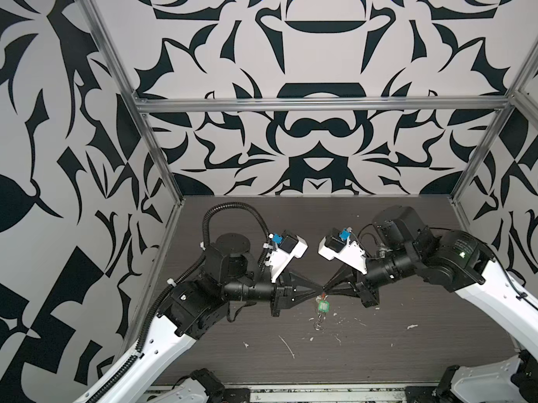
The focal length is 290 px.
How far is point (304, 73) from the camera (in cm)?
89.4
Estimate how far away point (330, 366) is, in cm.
81.7
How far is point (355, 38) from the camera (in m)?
0.82
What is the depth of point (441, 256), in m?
0.42
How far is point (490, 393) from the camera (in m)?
0.56
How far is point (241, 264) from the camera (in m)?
0.49
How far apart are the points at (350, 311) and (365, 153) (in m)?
0.58
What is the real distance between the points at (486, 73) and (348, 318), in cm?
86.2
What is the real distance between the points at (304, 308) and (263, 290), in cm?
42.8
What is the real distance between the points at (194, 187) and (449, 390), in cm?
111.0
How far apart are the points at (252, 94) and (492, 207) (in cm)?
91.9
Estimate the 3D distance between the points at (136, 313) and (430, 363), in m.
0.91
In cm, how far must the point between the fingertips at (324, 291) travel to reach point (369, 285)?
10.1
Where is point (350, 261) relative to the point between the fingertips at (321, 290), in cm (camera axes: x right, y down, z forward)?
4.8, -6.5, -6.7
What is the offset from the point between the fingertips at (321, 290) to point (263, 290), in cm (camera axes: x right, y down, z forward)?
-10.8, -1.1, -5.4
